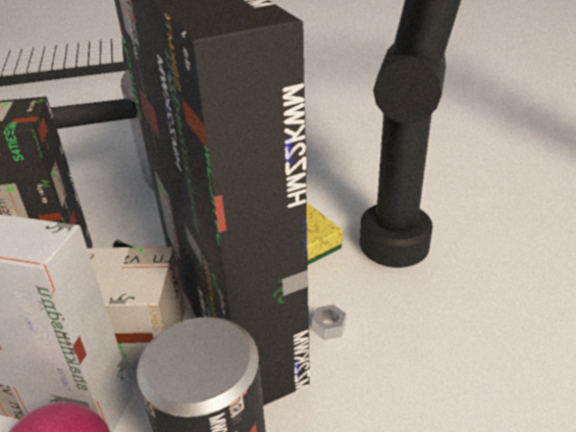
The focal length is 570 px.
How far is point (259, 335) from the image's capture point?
381 millimetres

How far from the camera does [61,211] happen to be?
1.611 ft

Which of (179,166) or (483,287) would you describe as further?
(483,287)

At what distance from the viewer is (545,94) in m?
0.827

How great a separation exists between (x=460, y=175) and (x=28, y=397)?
496mm

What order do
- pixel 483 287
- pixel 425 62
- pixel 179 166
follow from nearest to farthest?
1. pixel 179 166
2. pixel 425 62
3. pixel 483 287

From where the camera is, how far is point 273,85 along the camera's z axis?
28.2 centimetres

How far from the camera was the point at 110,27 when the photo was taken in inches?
44.33

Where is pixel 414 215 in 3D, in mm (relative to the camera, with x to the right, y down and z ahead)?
(117, -1, 523)

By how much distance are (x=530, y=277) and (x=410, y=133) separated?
0.610 ft

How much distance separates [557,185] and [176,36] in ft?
1.692

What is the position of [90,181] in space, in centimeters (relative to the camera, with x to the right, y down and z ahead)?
(-23.5, -4.1, 68.0)

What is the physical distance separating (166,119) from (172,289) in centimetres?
16.0

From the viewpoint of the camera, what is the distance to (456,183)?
65.1 cm

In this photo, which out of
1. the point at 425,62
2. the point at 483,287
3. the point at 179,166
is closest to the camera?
the point at 179,166

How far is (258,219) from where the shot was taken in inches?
12.80

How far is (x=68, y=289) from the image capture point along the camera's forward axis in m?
0.338

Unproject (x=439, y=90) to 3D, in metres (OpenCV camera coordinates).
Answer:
(0.115, -0.095, 0.427)

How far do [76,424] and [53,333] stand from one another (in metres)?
0.057

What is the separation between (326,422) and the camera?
415 mm

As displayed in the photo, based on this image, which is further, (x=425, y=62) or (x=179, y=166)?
(x=425, y=62)

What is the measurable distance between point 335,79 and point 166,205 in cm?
50.4
